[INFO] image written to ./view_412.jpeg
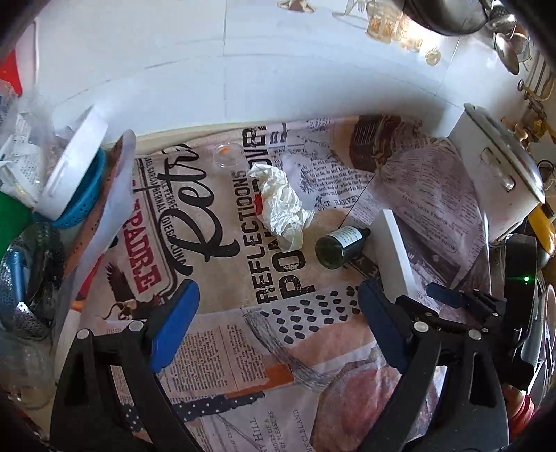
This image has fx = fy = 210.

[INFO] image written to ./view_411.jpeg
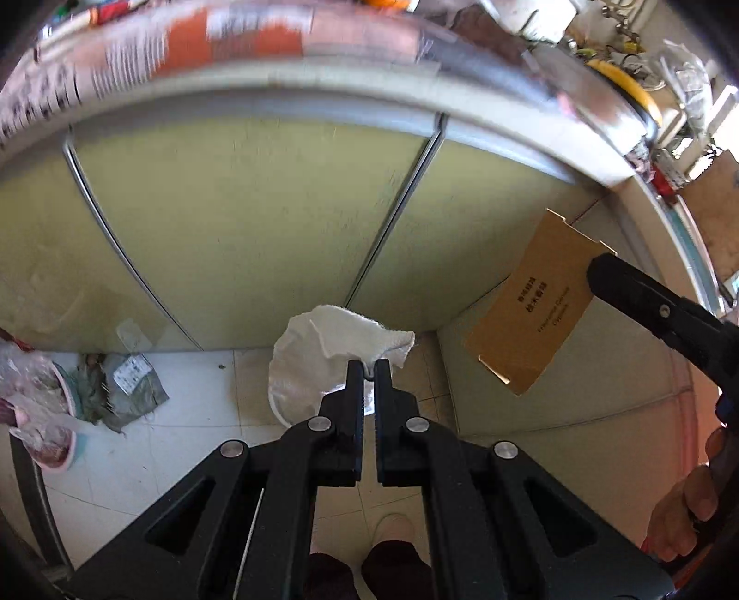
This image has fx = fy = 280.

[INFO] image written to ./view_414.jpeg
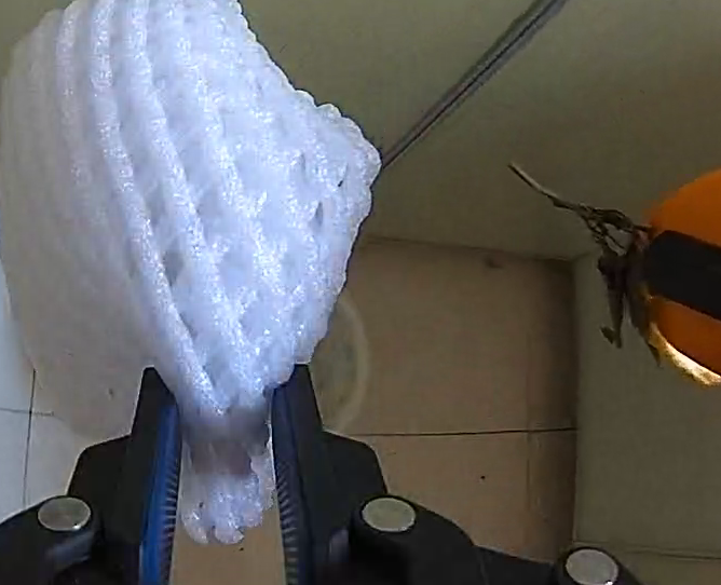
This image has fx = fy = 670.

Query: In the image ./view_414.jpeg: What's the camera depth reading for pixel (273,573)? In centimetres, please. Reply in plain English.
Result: Somewhere near 64.0 cm.
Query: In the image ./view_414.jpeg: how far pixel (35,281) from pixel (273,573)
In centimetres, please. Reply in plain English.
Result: My estimate is 60.5 cm.
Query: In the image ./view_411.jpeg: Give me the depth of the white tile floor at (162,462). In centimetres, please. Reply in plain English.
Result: About 50.2 cm from the camera.
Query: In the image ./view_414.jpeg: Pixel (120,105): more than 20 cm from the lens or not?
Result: No.
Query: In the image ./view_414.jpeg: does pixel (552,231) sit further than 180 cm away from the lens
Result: No.
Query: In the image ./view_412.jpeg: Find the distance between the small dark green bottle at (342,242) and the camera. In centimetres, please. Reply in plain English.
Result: Roughly 22.3 cm from the viewpoint.
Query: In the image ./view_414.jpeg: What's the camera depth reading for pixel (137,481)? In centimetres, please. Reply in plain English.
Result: Roughly 8.1 cm from the viewpoint.
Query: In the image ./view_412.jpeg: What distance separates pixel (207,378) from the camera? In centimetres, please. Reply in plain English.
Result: About 17.3 cm from the camera.
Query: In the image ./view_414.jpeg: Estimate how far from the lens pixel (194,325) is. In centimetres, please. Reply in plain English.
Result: Approximately 10.0 cm.
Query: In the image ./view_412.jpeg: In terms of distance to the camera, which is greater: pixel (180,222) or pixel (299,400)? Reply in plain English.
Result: It's pixel (180,222).
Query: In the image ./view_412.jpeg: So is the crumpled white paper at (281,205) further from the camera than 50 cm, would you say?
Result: No.
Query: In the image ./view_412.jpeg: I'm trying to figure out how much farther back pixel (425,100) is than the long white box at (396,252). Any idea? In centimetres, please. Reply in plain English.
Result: Around 10.1 cm deeper.
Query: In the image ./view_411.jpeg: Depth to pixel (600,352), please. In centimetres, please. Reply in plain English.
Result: It's roughly 35.1 cm from the lens.
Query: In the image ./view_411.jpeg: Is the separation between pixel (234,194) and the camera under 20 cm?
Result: No.
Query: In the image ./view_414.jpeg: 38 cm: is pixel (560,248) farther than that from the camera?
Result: Yes.
